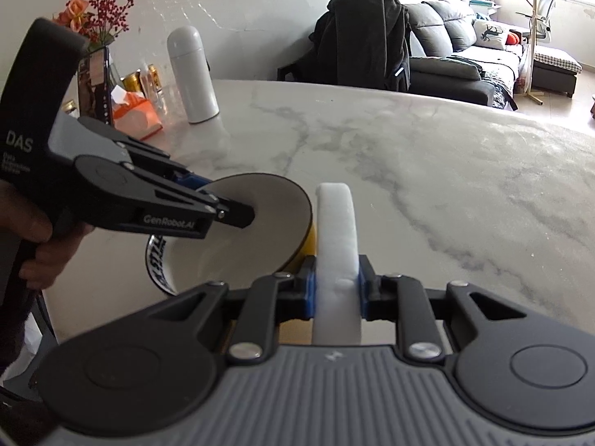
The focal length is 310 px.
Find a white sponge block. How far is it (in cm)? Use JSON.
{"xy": [337, 318], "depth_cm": 10.3}
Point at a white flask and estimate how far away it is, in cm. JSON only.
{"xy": [185, 48], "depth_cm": 44.0}
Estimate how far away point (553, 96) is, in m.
2.315
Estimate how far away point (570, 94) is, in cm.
228.3
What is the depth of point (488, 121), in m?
0.397
